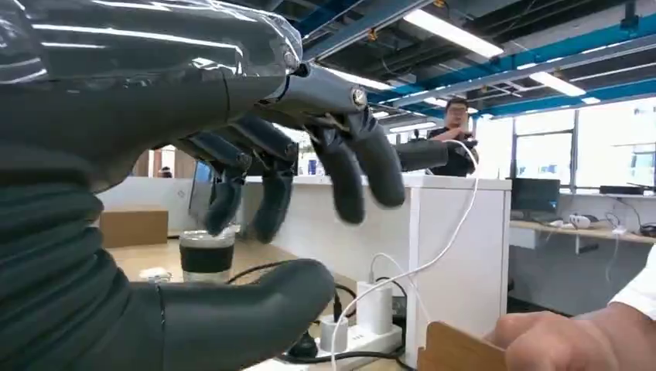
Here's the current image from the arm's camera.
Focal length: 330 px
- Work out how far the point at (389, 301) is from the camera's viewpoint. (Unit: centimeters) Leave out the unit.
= 41.0
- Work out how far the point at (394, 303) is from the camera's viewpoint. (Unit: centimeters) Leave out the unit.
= 42.3
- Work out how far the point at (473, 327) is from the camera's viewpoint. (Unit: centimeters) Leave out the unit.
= 42.0
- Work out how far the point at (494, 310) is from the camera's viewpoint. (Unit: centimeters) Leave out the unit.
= 44.2
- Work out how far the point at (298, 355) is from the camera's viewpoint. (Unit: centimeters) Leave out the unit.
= 33.5
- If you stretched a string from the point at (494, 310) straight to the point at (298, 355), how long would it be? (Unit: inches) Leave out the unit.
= 10.8
